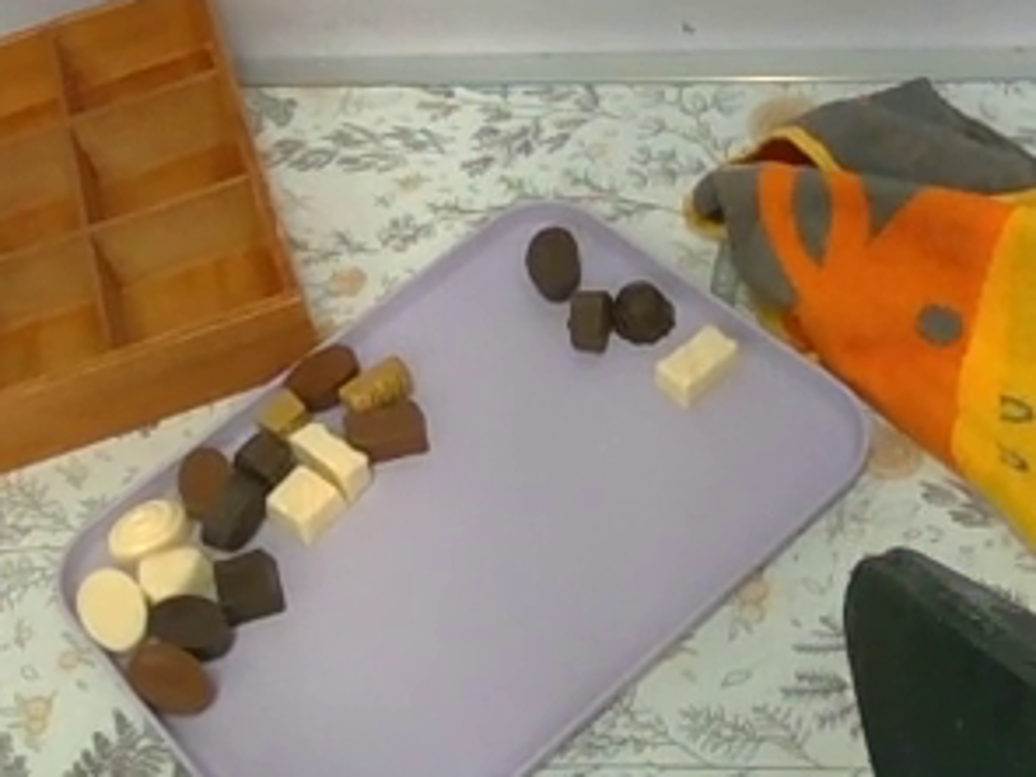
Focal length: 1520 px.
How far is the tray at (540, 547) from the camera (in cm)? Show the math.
Real size ≈ 30.5 cm
Opposite edges: (194, 772), (717, 302)
Size in pixels = sqrt((717 - 194)^2 + (772 - 302)^2) = 703 px
Distance from the camera = focal length * real size / size in pixels = 1520 * 30.5 / 703 = 65.9 cm
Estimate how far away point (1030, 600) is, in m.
0.582
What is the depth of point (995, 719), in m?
0.112
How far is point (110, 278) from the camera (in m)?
0.740
